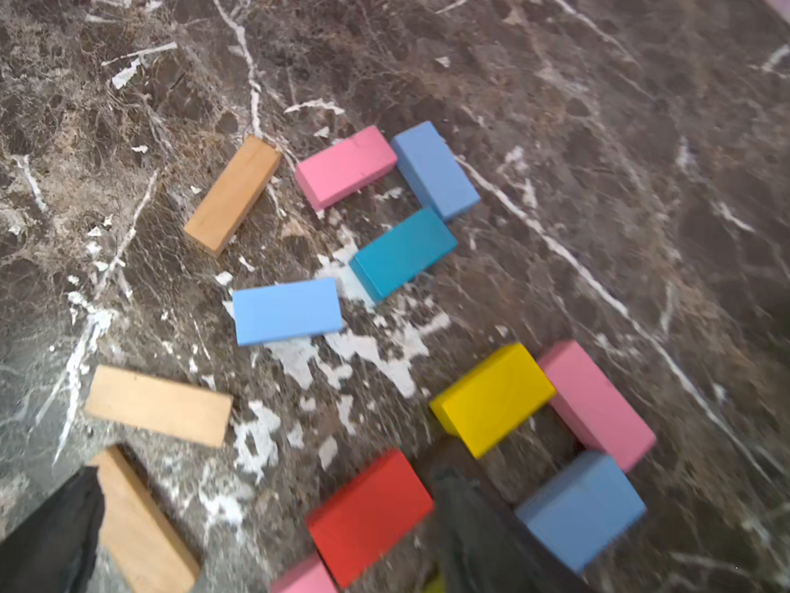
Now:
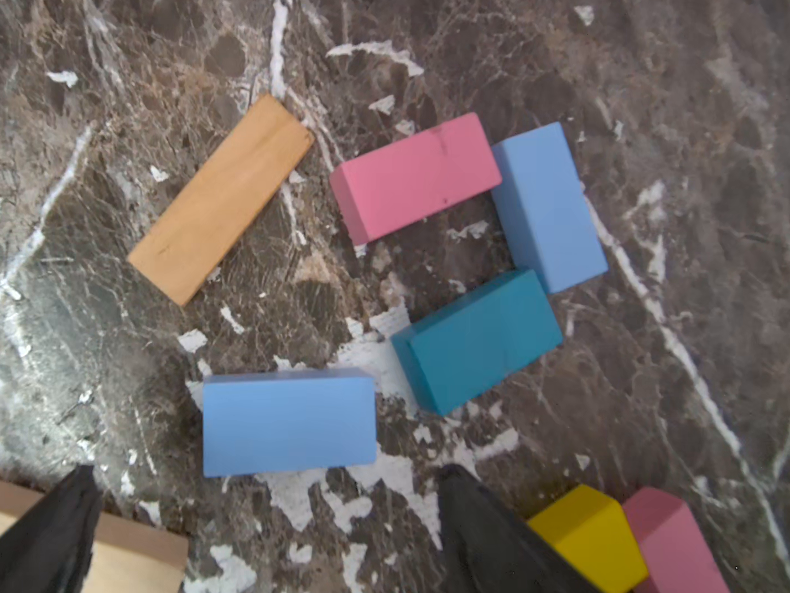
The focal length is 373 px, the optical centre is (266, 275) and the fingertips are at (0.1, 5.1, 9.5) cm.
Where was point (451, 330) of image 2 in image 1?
[379, 246]
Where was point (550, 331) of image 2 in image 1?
[447, 239]
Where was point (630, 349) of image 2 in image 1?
[521, 252]
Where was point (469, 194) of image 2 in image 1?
[378, 168]
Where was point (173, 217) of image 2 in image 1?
[206, 204]
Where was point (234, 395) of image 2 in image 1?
[250, 295]
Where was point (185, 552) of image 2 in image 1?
[232, 403]
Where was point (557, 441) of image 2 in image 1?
[479, 318]
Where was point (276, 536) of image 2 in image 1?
[290, 393]
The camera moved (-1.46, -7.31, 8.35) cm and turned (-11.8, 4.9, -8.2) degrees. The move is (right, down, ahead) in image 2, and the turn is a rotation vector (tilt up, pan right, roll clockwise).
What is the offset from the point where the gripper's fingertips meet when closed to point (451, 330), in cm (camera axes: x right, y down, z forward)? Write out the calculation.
Match in image 1: (379, 246)
Lens distortion: small
With the camera's turn undone = (379, 246) rotated by (11.8, -4.9, 8.2) degrees = (357, 183)
Shift in y = 183 - 330 = -147 px
Pixels from centre = 183 - 275 = -92 px
Depth = (focal length · move down - pixels from centre · move ahead) / shift = (373 · (-7.31) - (-92) · 8.35) / (-147) = (-2726.63 - (-768.2)) / (-147) = -1958.43 / (-147) = 13.3 cm
Right of the camera ≈ 6.6 cm
Down from the camera ≈ 1.8 cm
Offset = (right, down, depth) - fingertips = (6.6, 1.8, 13.3) - (0.1, 5.1, 9.5) = (6.5, -3.3, 3.8) cm
Between the fingers? no
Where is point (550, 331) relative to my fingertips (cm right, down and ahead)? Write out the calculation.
Match in image 1: (447, 239)
Lens distortion: small
With the camera's turn undone = (447, 239) rotated by (11.8, -4.9, 8.2) degrees = (423, 186)
Shift in y = 186 - 331 = -145 px
Pixels from centre = 186 - 275 = -89 px
Depth = (focal length · move down - pixels from centre · move ahead) / shift = (373 · (-7.31) - (-89) · 8.35) / (-145) = (-2726.63 - (-743.15)) / (-145) = -1983.48 / (-145) = 13.7 cm
Right of the camera ≈ 10.5 cm
Down from the camera ≈ 1.9 cm
Offset = (right, down, depth) - fingertips = (10.5, 1.9, 13.7) - (0.1, 5.1, 9.5) = (10.4, -3.2, 4.2) cm
Between the fingers? no
